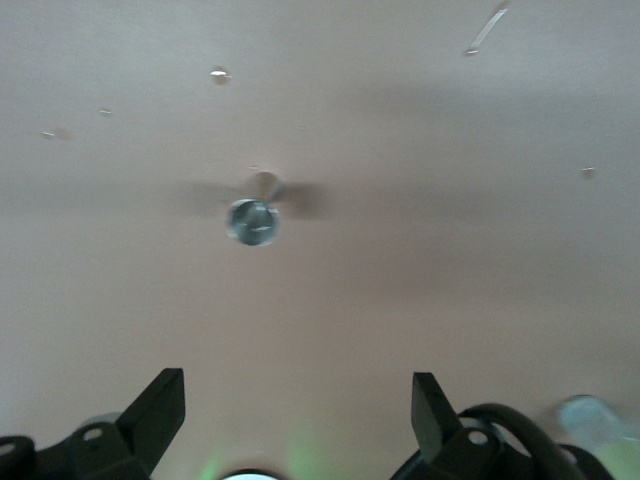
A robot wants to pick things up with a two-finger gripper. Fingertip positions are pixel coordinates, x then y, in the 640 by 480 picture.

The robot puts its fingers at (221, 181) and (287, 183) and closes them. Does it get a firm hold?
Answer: No

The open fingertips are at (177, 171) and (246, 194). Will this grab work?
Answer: No

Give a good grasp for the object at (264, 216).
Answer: [[222, 202], [288, 223]]

